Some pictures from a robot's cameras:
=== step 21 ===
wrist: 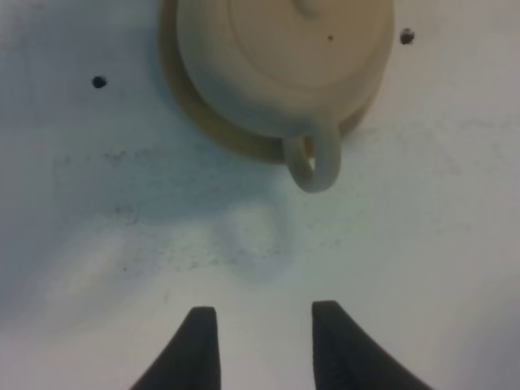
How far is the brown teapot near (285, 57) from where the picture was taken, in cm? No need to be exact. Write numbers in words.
eighteen centimetres

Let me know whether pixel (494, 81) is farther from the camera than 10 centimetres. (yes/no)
yes

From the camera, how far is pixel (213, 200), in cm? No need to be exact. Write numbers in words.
twenty-four centimetres

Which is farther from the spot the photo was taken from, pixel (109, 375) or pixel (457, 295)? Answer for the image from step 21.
pixel (457, 295)

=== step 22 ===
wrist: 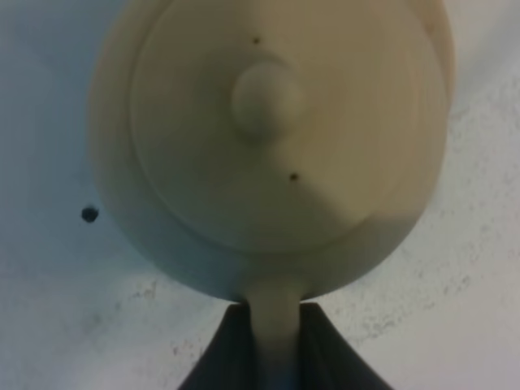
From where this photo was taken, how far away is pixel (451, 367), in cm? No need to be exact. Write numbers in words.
eighteen centimetres

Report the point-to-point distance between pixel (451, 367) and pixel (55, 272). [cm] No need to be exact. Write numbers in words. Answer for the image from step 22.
fifteen centimetres

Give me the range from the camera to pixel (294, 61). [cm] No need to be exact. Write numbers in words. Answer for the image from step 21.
eighteen centimetres

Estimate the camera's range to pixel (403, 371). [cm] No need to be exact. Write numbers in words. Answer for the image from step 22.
eighteen centimetres

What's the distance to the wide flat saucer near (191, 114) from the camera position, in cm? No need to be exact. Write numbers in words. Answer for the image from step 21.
twenty-three centimetres

